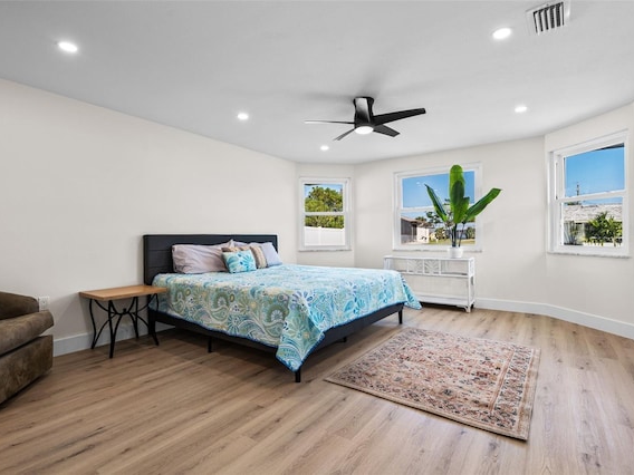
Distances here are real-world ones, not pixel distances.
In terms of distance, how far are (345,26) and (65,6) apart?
167 cm

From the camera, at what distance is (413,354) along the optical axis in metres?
3.15

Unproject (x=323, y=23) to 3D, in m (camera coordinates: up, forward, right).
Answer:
(1.37, 2.16, 0.04)

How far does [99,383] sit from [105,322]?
1.08m

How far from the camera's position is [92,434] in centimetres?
192

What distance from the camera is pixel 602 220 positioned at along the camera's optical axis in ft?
13.1

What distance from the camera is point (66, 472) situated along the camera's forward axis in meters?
1.61

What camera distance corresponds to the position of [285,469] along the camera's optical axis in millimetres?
1612

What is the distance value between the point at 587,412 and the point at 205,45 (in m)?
3.51

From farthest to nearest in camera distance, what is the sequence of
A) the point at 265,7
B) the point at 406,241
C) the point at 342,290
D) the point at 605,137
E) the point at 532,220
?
the point at 406,241, the point at 532,220, the point at 605,137, the point at 342,290, the point at 265,7

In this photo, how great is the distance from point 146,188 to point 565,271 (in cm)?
533

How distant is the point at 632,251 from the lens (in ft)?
11.7

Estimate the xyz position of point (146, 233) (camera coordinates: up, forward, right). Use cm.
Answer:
(5, 394, -199)

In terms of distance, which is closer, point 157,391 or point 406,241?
point 157,391

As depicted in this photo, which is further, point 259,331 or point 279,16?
point 259,331

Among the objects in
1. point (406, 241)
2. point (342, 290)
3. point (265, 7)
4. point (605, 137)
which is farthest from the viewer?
point (406, 241)

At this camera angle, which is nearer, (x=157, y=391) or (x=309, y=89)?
(x=157, y=391)

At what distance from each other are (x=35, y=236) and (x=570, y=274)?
596cm

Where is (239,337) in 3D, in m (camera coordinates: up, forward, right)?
(-0.87, 2.94, -0.68)

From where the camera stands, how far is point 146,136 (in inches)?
155

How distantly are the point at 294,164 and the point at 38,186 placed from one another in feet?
12.3

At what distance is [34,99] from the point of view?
3.08 m

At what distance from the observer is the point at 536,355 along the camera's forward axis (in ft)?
10.2
